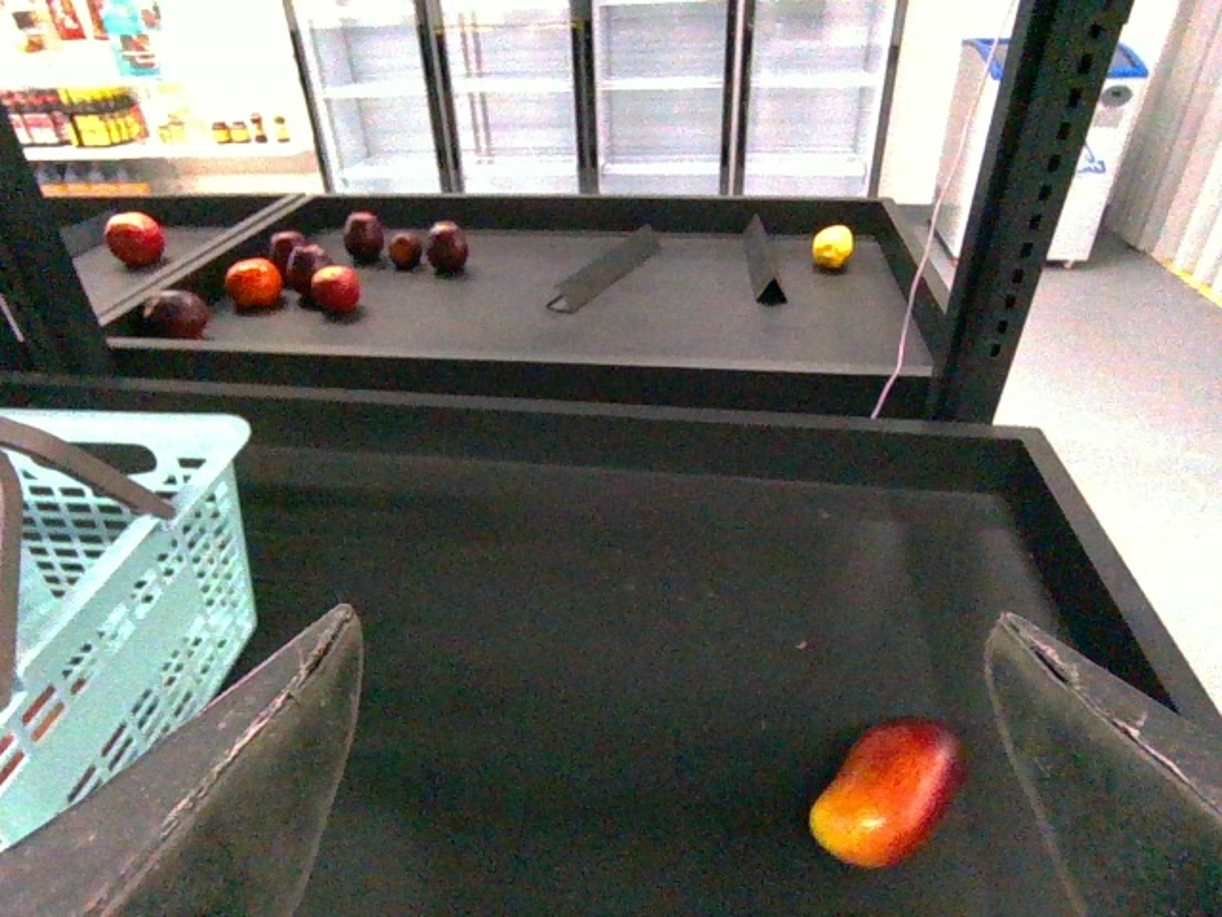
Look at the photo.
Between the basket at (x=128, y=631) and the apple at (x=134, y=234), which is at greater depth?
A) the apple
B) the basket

A

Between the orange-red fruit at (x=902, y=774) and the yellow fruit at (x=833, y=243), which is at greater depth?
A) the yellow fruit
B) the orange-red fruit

A

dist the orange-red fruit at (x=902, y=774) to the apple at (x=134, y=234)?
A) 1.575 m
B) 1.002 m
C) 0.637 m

A

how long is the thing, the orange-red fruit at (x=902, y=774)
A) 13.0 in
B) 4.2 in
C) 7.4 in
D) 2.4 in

B

